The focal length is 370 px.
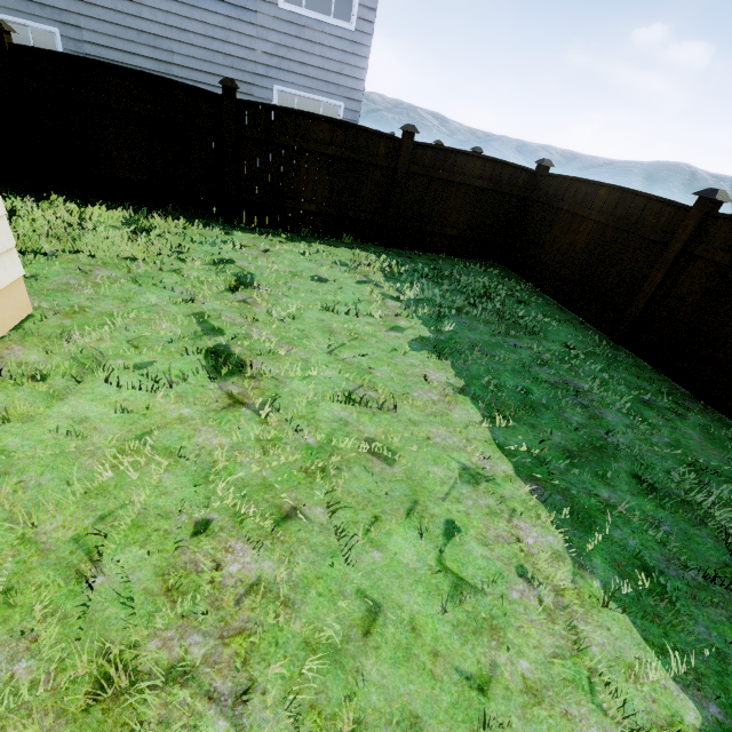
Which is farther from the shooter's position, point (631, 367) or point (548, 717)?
point (631, 367)

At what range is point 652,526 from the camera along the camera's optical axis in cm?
268

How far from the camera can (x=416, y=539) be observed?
86.8 inches

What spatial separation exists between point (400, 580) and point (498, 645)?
542 millimetres

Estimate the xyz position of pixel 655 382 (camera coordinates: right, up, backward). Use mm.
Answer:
(3825, -219, -4828)

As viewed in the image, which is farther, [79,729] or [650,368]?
[650,368]

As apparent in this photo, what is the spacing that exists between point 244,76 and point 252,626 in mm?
12547

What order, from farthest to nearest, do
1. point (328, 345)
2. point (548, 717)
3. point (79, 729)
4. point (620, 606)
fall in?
point (328, 345) > point (620, 606) > point (548, 717) > point (79, 729)

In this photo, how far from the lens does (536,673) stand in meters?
1.74

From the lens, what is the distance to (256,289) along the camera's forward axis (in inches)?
187

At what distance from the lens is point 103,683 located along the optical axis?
136cm

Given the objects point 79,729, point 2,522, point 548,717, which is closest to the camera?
point 79,729

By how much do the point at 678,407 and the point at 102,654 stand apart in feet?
18.4

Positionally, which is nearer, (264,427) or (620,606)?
(620,606)

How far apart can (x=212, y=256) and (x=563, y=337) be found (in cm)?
538

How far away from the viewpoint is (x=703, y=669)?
191 cm

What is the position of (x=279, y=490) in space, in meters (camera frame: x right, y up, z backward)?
(-0.54, -0.78, -2.30)

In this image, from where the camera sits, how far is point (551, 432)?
3371mm

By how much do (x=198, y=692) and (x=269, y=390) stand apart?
6.48 ft

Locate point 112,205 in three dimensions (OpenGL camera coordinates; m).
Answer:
(-4.48, 2.84, -6.48)

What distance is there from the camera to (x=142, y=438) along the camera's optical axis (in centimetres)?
242

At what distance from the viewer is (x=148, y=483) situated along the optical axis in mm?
2158

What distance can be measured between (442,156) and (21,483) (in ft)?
25.6
